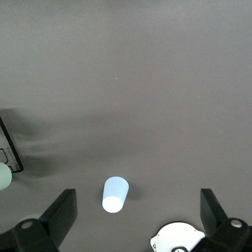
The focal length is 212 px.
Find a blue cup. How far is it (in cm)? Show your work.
Location: (115, 194)
Edges: (110, 212), (118, 176)
Span in pixels = sqrt((118 - 110)**2 + (212 - 176)**2) = 37 px
Physical span ~ 10.7 cm
Distance = focal length * physical span / span in pixels = 212 * 10.7 / 37 = 61.3 cm
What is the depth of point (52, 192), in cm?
67.0
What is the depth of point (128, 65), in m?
0.538
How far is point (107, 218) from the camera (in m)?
0.710
